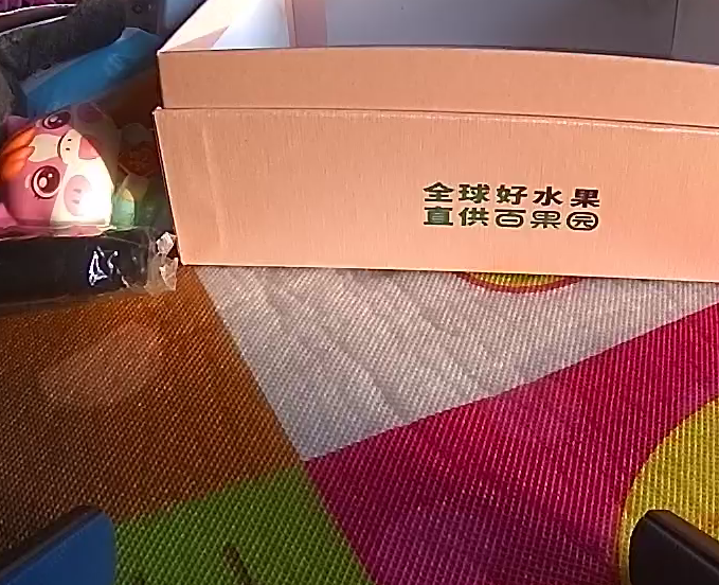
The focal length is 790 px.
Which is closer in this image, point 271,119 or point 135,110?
point 271,119

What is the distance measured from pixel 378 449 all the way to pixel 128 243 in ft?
0.322

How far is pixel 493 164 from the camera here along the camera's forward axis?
0.688ft

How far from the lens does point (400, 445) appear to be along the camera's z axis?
0.178 m

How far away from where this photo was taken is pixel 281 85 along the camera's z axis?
8.25 inches

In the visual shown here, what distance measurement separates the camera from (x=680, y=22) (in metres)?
0.348

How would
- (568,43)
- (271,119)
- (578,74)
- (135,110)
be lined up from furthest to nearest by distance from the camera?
(568,43), (135,110), (271,119), (578,74)

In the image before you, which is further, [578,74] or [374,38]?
[374,38]

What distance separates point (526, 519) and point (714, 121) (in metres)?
0.116

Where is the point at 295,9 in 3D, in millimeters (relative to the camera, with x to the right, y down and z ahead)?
(-32, -141, 376)

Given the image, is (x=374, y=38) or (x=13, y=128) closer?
(x=13, y=128)

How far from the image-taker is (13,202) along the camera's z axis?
228 mm

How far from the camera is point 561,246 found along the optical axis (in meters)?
0.221

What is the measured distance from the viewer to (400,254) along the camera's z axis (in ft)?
0.758

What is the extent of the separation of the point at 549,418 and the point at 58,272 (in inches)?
5.47

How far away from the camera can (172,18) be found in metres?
0.301

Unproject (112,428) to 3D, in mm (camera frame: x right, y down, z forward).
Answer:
(-60, 33, 183)

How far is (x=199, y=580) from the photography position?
148mm

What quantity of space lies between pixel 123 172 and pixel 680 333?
173mm

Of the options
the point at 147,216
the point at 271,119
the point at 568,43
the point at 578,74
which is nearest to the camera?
the point at 578,74

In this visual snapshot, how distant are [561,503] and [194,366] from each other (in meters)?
0.099

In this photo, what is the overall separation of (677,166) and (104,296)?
16.6 centimetres

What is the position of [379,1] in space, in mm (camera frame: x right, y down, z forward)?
(10, -143, 371)
